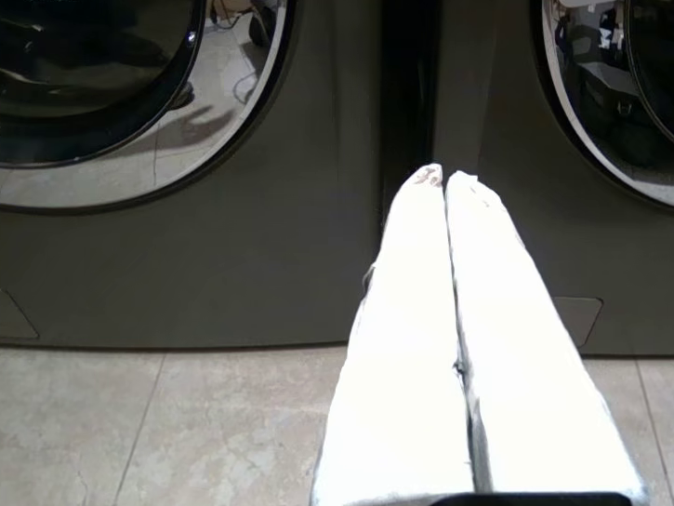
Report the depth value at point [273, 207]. 66.4cm
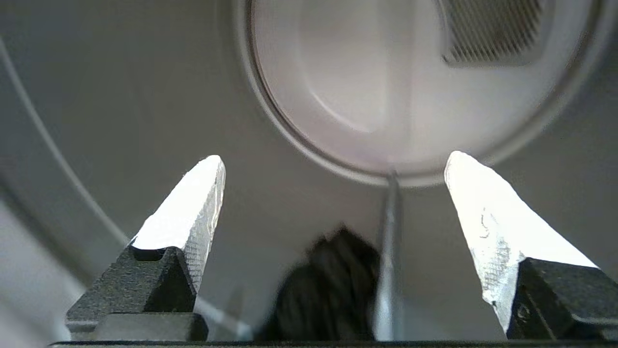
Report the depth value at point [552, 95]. 57.9cm
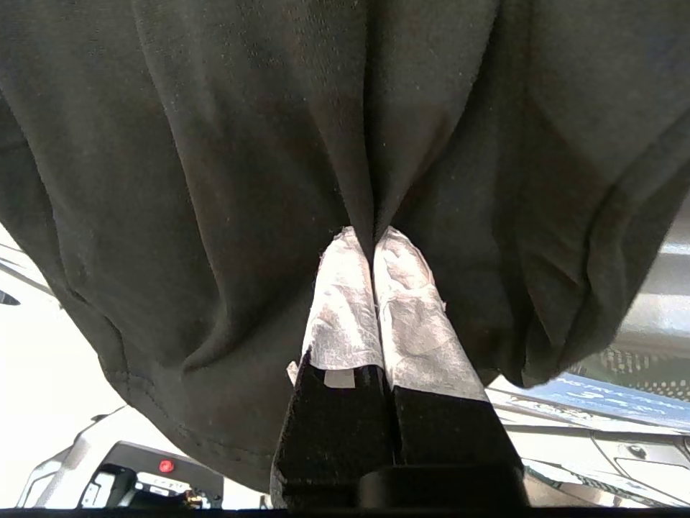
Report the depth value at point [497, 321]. 14.3cm
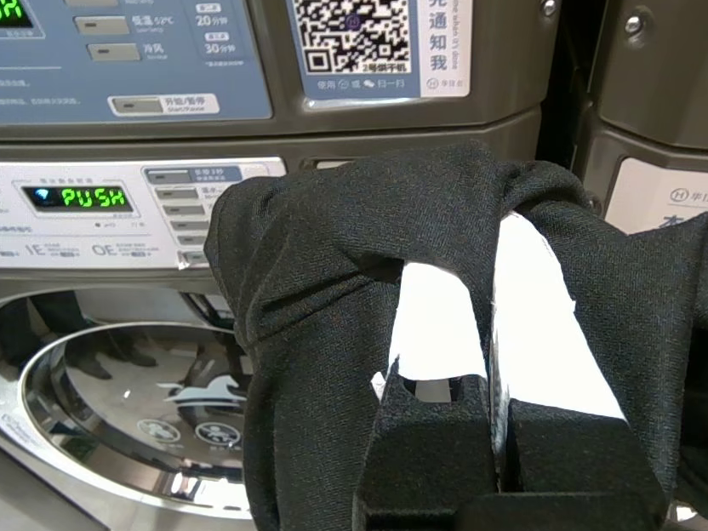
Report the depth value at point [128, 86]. 33.9cm
